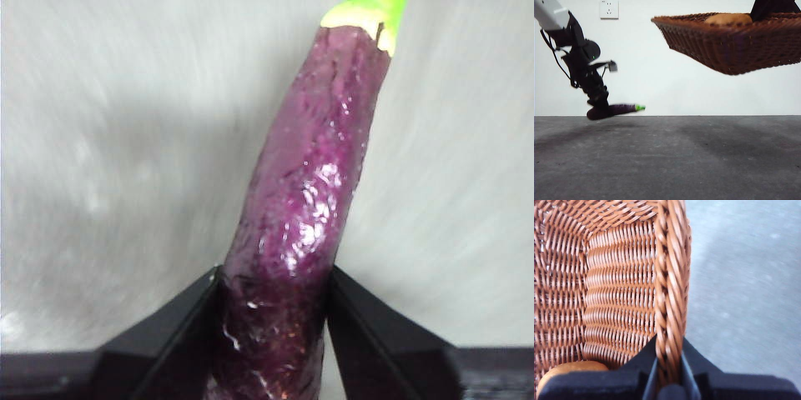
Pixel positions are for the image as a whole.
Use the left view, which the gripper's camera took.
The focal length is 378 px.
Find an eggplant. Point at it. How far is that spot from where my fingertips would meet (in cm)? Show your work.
Where the fingertips would meet: at (272, 276), depth ≈ 13.3 cm
Eggplant: at (305, 216), depth ≈ 10.0 cm
Ahead = object depth - fingertip depth = 10.0 - 13.3 = -3.3 cm
Right of the fingertips ≈ 0.8 cm
Down from the fingertips ≈ -2.3 cm
Straight-line distance = √(ahead² + right² + down²) = √((-3.3)² + 0.8² + (-2.3)²) = 4.1 cm
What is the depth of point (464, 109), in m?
0.17
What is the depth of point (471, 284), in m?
0.16
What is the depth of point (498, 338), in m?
0.16
